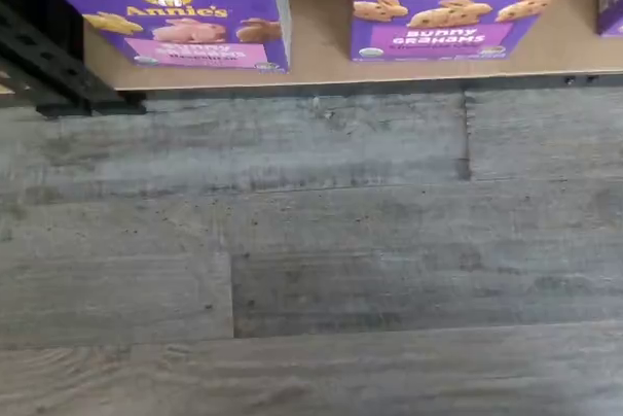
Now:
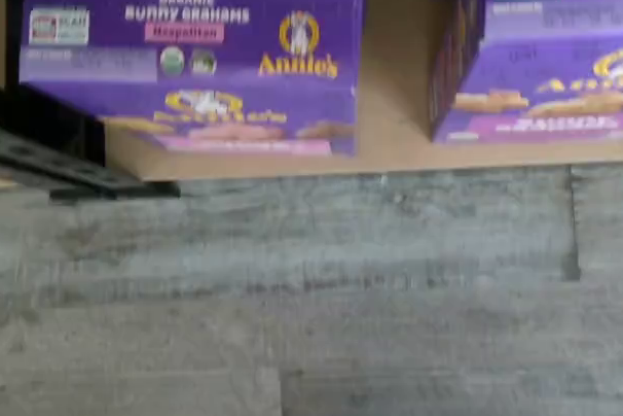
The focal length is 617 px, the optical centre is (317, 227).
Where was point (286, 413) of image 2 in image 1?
[235, 288]
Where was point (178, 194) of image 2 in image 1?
[144, 111]
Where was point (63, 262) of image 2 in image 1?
[46, 167]
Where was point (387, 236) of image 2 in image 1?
[318, 145]
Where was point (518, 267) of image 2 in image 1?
[423, 169]
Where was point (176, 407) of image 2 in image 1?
[143, 285]
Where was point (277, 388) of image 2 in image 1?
[228, 269]
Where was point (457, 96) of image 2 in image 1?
[355, 3]
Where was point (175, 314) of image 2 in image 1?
[142, 210]
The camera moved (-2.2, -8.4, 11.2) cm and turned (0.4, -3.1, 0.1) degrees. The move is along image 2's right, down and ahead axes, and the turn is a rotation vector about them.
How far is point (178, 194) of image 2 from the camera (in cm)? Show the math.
Match in image 1: (144, 111)
Lens distortion: small
Without the rotation = (144, 111) rotated by (-0.4, 3.1, -0.1) degrees = (180, 117)
Shift in y = 117 - 194 = -77 px
Pixels from centre = 117 - 227 = -110 px
Depth = (focal length * move down - pixels from centre * move ahead) / shift = (617 * (-8.4) - (-110) * 11.2) / (-77) = (-5182.8 - (-1232)) / (-77) = -3950.8 / (-77) = 51.3 cm
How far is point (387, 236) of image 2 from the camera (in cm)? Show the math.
Match in image 1: (318, 145)
Lens distortion: small
Without the rotation = (318, 145) rotated by (-0.4, 3.1, -0.1) degrees = (351, 149)
Shift in y = 149 - 236 = -87 px
Pixels from centre = 149 - 227 = -78 px
Depth = (focal length * move down - pixels from centre * move ahead) / shift = (617 * (-8.4) - (-78) * 11.2) / (-87) = (-5182.8 - (-873.6)) / (-87) = -4309.2 / (-87) = 49.5 cm
